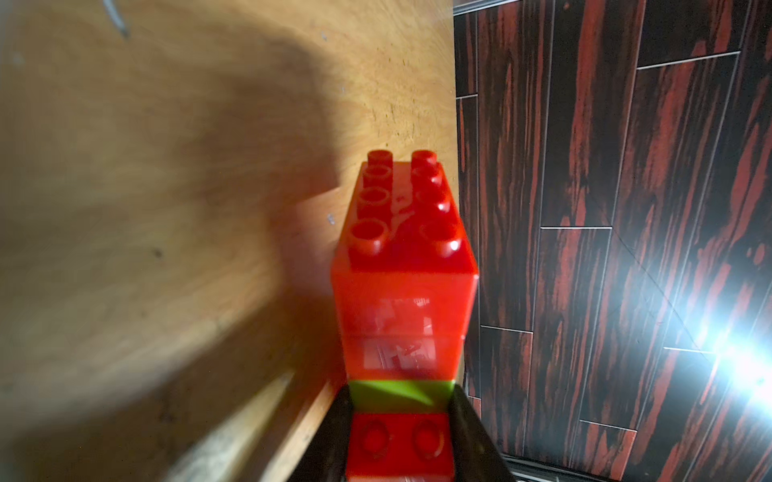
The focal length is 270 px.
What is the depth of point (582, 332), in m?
0.548
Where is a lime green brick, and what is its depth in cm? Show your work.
Position in the image: (376, 395)
Opposite edges: (351, 396), (450, 396)
Size in pixels = 450 − 351 = 99 px
True size ≈ 3.0 cm
Distance = focal length × true size / size in pixels = 270 × 3.0 / 99 = 8.2 cm
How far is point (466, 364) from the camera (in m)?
0.676
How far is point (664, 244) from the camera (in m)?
0.452
